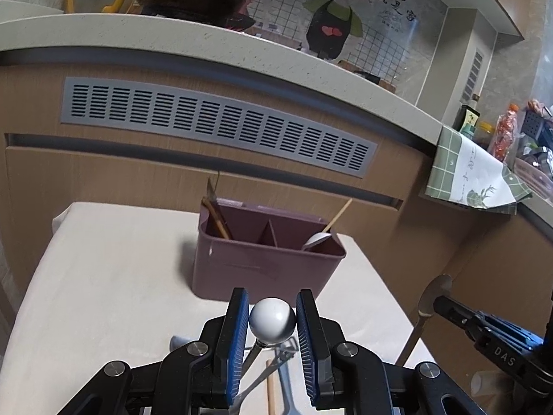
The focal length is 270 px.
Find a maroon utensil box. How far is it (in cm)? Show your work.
Location: (263, 260)
Endpoints: (197, 247), (338, 263)
Size in pixels = √((338 − 197)² + (263 − 247)²) = 142 px
True size ≈ 17.7 cm
Depth = focal length × true size / size in pixels = 270 × 17.7 / 142 = 33.7 cm
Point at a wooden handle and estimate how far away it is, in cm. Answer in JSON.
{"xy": [270, 380], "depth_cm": 27.2}
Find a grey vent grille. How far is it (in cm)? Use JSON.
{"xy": [139, 107], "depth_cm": 37.2}
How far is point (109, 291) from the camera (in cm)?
29.9
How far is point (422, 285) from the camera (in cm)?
87.3
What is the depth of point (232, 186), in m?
0.498
